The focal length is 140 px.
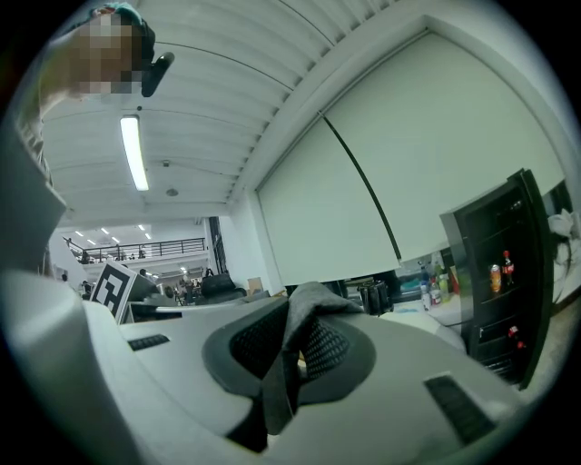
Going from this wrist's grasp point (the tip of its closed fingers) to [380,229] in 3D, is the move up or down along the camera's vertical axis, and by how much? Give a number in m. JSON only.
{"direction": "up", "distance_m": 0.063}

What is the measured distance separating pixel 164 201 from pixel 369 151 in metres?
3.49

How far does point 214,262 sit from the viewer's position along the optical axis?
5.90 metres

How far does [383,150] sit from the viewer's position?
0.92m

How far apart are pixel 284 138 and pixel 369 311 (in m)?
2.13

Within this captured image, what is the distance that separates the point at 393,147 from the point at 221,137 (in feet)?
6.61

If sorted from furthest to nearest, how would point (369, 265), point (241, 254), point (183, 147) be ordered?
point (241, 254) → point (183, 147) → point (369, 265)

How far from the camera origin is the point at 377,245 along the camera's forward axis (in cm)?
105.6

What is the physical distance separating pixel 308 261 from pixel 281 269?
1.997 feet

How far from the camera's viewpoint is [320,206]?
147.4 centimetres

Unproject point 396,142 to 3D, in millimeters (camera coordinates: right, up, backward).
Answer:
(838, 710, -830)

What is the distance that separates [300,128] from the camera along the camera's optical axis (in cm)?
147.5

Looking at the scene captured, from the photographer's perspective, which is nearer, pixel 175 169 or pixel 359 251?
pixel 359 251

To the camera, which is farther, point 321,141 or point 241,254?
point 241,254

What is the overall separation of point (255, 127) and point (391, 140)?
1.65 metres

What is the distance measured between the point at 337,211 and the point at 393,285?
1.00 meters

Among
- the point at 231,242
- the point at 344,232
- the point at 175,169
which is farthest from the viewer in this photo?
the point at 231,242

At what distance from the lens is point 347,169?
3.916 feet

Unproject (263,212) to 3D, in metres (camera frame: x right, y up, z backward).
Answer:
(-0.492, 0.307, -2.361)

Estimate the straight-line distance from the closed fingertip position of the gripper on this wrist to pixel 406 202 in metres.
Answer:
1.19

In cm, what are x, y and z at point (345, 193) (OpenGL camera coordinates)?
(51.2, 35.0, -124.0)

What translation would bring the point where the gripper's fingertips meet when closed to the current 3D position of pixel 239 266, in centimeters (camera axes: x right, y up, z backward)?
(-122.2, -79.0, -292.8)

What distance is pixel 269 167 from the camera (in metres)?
2.03

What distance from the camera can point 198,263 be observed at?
5835 millimetres

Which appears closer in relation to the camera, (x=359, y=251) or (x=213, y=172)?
(x=359, y=251)

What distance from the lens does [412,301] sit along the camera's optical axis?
87.3 centimetres

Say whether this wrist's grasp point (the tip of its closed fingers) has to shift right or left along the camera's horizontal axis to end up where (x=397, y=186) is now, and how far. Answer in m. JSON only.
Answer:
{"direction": "right", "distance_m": 0.831}
